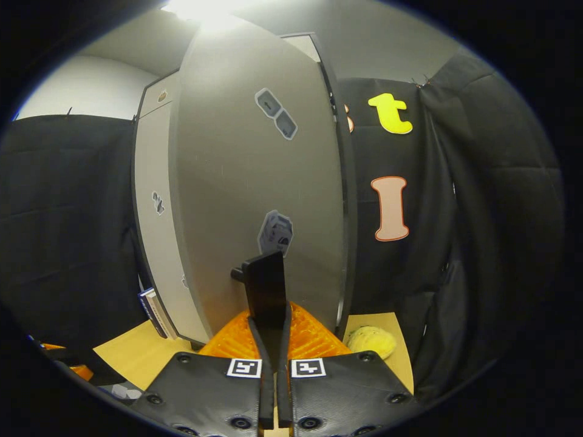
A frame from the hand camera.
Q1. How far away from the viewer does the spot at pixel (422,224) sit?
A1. 77.7 cm

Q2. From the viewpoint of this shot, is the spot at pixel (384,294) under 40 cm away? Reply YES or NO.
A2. NO

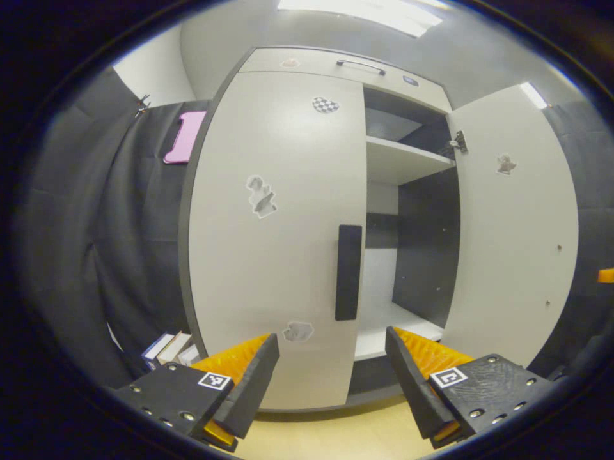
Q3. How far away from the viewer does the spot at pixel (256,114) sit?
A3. 28.3 cm

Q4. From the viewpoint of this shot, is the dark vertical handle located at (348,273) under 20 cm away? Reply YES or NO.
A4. NO

